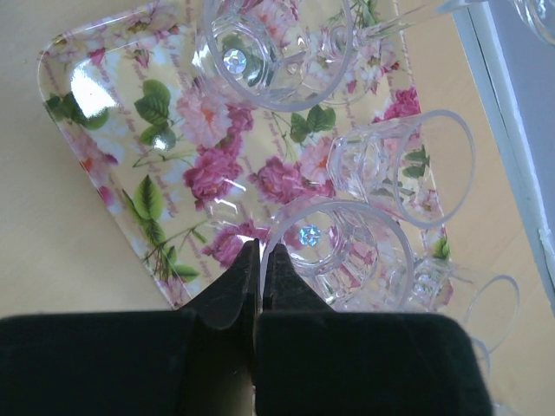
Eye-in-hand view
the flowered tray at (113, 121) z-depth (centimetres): 17.5
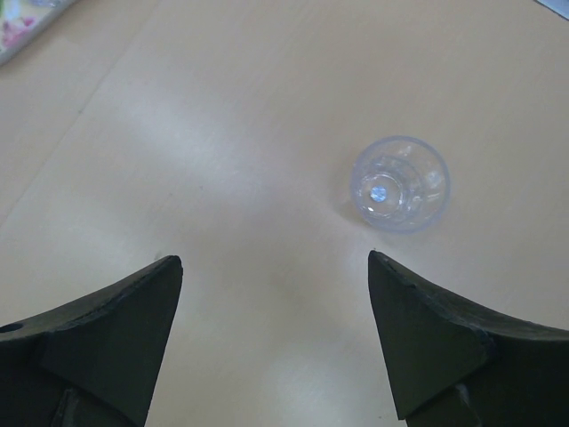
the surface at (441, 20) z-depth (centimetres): 29.8
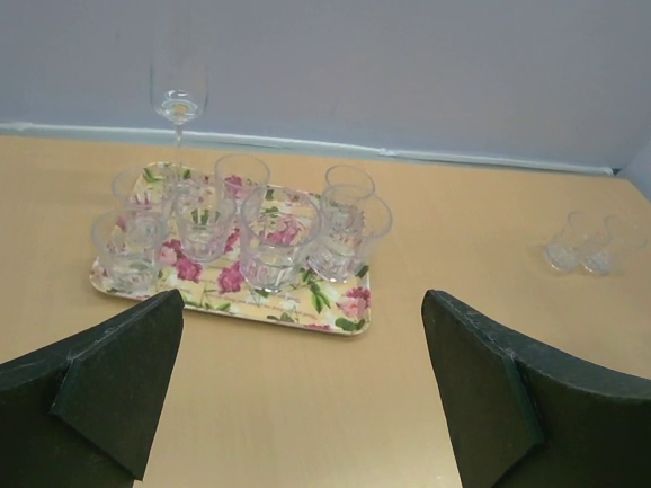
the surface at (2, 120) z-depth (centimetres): 58.5
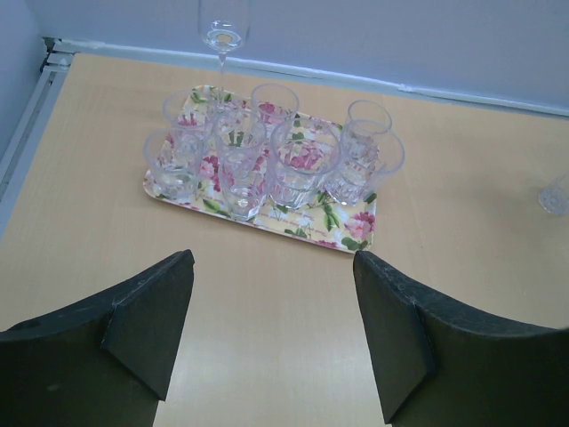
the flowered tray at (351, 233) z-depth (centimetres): 45.7
